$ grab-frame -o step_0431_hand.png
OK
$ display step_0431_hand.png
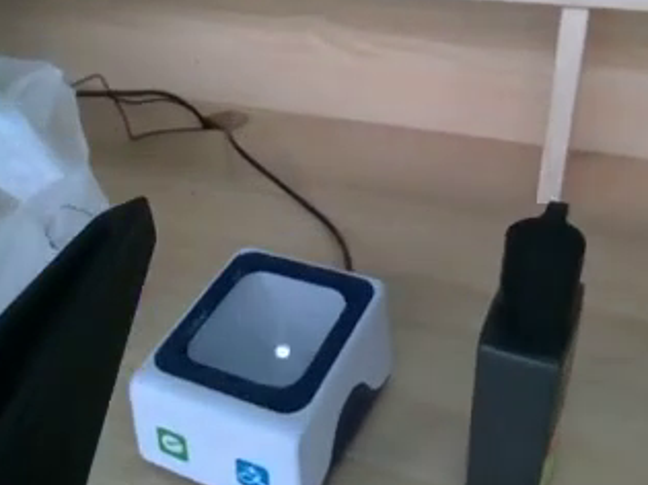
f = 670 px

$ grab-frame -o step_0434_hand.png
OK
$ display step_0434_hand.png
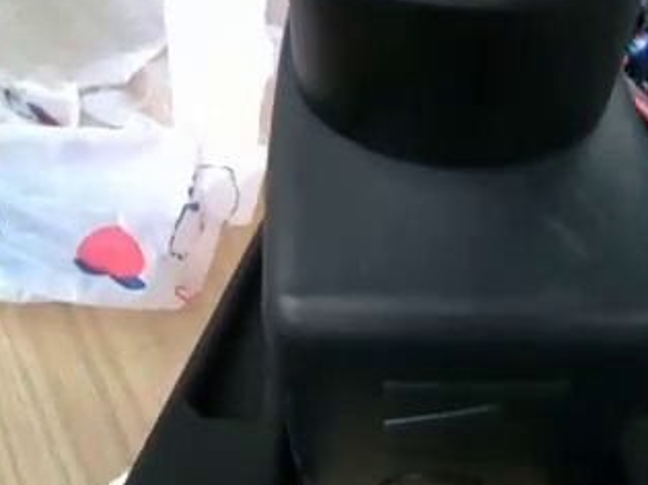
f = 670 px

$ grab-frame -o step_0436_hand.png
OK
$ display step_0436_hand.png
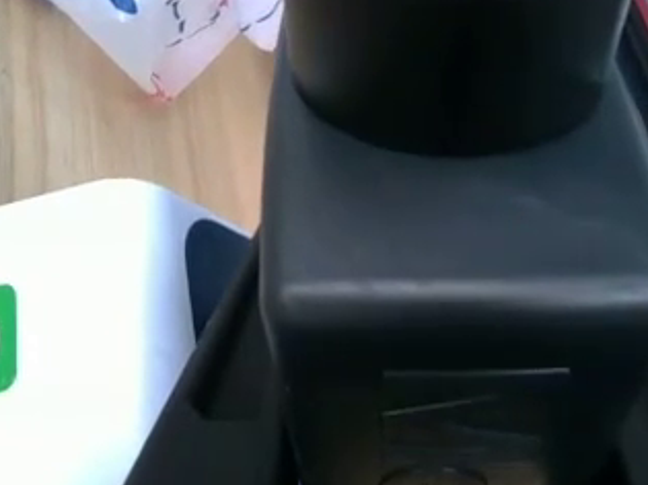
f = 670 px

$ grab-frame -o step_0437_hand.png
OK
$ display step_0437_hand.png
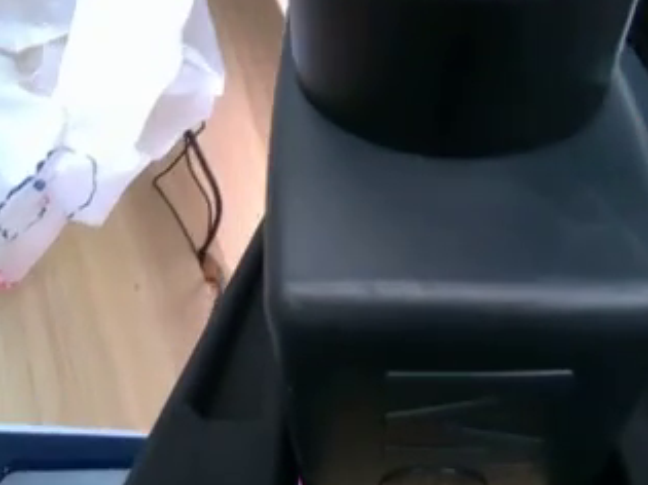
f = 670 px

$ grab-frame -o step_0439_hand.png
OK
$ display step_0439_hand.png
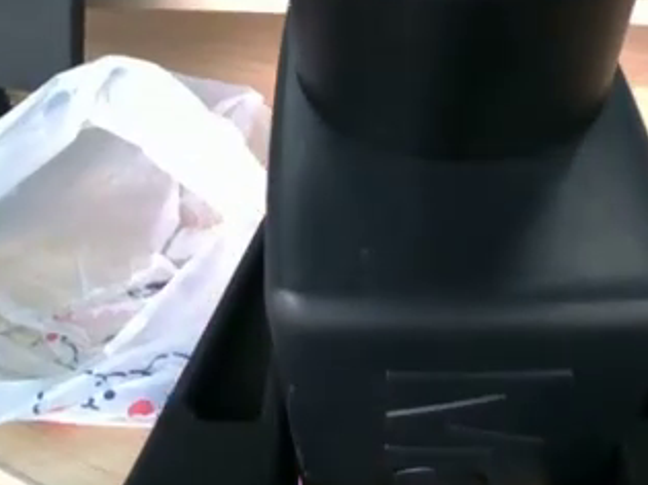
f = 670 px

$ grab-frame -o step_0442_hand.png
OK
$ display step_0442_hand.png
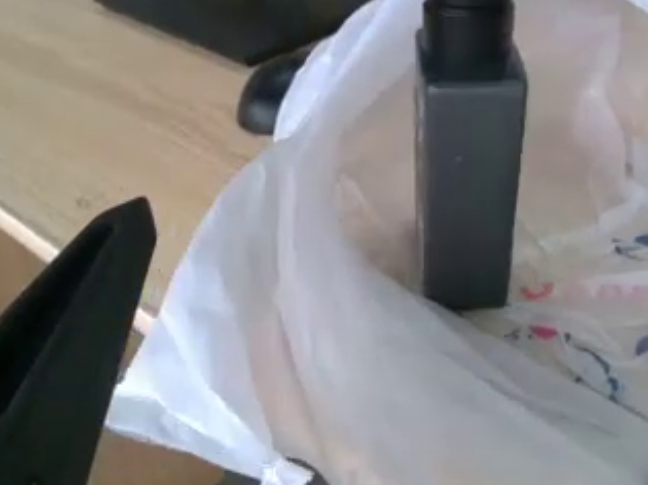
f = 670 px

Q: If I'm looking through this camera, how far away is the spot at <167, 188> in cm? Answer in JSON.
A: {"result_cm": 38.1}
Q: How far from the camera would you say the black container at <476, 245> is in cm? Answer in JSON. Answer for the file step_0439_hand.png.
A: {"result_cm": 5.9}
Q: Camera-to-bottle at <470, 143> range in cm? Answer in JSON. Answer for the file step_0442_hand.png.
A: {"result_cm": 22.7}
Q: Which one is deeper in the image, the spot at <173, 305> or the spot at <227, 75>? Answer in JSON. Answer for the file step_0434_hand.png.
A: {"result": "spot at <227, 75>"}
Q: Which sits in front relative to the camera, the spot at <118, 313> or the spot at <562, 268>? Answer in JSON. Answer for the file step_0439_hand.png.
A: {"result": "spot at <562, 268>"}
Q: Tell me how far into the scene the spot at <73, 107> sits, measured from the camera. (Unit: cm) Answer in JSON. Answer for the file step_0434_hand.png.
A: {"result_cm": 41.7}
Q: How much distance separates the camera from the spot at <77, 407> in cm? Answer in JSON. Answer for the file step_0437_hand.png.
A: {"result_cm": 34.1}
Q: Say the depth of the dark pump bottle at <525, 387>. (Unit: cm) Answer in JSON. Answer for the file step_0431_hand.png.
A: {"result_cm": 26.2}
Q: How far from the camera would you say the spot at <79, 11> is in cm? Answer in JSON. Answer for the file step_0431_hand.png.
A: {"result_cm": 75.7}
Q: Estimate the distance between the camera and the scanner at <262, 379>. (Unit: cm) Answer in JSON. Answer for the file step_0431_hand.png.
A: {"result_cm": 32.1}
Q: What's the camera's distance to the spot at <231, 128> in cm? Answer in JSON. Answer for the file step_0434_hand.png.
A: {"result_cm": 37.5}
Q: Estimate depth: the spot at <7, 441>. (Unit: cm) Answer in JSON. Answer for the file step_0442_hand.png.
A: {"result_cm": 7.4}
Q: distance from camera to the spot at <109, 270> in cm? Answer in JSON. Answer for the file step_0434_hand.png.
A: {"result_cm": 28.8}
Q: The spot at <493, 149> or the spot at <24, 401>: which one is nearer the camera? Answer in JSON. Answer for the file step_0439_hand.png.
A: {"result": "spot at <493, 149>"}
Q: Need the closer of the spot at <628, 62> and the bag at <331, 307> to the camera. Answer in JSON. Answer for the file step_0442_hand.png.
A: {"result": "bag at <331, 307>"}
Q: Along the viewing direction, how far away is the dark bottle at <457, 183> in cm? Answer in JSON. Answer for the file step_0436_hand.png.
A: {"result_cm": 5.7}
